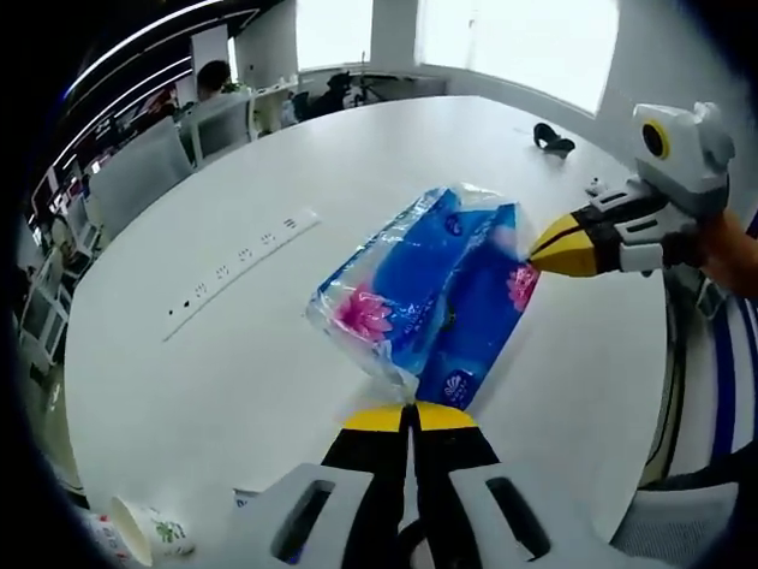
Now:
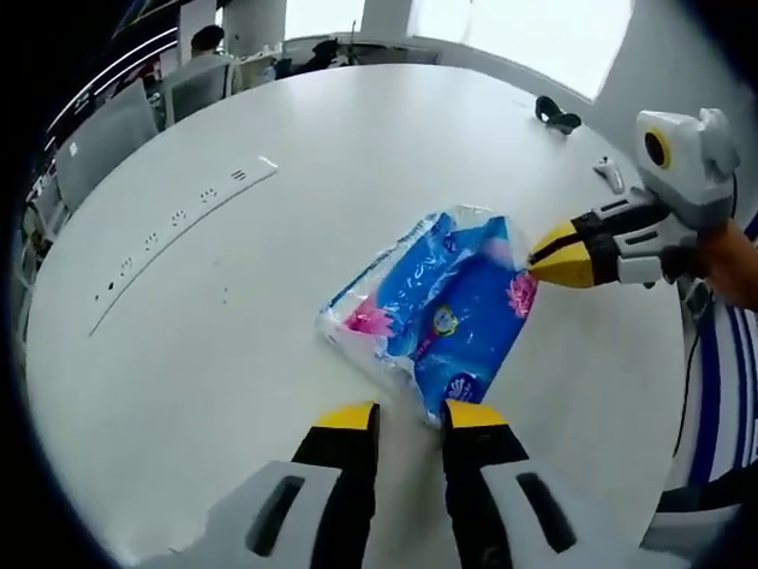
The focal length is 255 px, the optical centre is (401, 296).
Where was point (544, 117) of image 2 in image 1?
[542, 143]
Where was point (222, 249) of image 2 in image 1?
[288, 281]
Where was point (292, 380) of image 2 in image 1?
[344, 363]
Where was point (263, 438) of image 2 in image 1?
[324, 399]
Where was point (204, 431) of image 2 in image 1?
[280, 399]
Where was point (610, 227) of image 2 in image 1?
moved
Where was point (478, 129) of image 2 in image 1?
[478, 169]
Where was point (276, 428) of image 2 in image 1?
[333, 393]
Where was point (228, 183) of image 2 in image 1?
[282, 230]
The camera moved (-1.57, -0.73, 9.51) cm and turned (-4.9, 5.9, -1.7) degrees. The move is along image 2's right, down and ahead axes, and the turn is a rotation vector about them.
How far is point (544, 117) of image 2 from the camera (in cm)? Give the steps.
In image 1: (542, 143)
Lens distortion: too large to triangulate
Depth by eye: about 57.0 cm
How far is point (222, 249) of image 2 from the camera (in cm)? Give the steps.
In image 1: (288, 281)
Lens distortion: too large to triangulate
Depth by eye: about 17.0 cm
